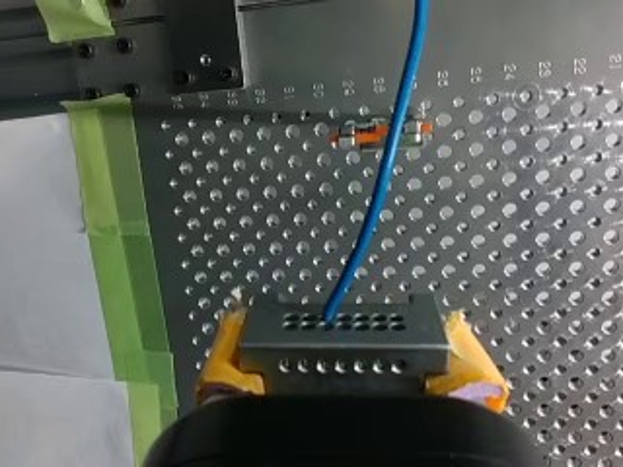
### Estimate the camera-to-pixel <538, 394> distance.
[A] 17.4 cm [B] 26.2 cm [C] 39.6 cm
C

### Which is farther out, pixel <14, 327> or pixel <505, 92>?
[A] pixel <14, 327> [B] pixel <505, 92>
A

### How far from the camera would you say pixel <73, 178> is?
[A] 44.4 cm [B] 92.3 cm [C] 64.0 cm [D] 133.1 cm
A

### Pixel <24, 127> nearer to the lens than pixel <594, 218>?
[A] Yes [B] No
B

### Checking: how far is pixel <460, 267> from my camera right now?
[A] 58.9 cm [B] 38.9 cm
B

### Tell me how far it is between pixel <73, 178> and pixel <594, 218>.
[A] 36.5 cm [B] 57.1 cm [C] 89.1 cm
A

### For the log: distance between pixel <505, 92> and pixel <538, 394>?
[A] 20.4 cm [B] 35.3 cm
A

